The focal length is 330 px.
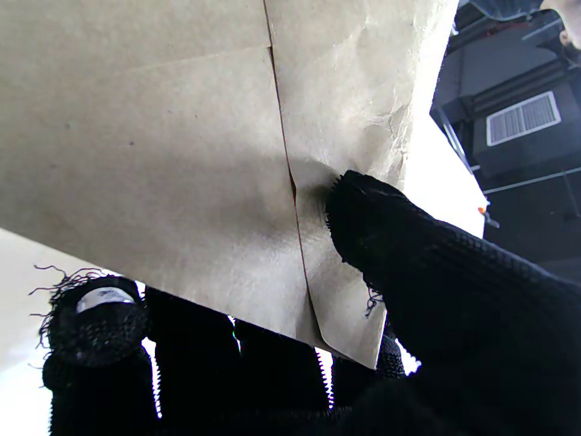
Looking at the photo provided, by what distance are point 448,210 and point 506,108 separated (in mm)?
3064

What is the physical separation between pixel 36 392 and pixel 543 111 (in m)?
4.12

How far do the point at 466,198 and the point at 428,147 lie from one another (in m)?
0.24

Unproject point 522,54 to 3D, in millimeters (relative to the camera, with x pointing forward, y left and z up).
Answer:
(3563, -2478, 1742)

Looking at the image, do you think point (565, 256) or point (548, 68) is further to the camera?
point (548, 68)

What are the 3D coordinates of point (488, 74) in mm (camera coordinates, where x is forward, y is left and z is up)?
(3575, -2115, 1539)

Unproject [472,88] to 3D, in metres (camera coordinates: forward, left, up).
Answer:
(3.560, -1.943, 1.383)

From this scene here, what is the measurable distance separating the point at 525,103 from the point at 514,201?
1.06 metres

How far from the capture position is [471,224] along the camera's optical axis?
1102 millimetres

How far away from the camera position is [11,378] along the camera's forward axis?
13.05 inches

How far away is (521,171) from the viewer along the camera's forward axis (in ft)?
10.27

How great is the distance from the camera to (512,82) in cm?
343.9

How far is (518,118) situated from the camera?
3.25 meters

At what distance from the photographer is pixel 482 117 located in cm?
340.1

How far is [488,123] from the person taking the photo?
3349 millimetres

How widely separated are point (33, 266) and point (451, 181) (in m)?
1.10

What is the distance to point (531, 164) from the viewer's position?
3.12m

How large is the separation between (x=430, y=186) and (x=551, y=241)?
2386 mm

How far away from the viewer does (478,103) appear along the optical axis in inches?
136.48
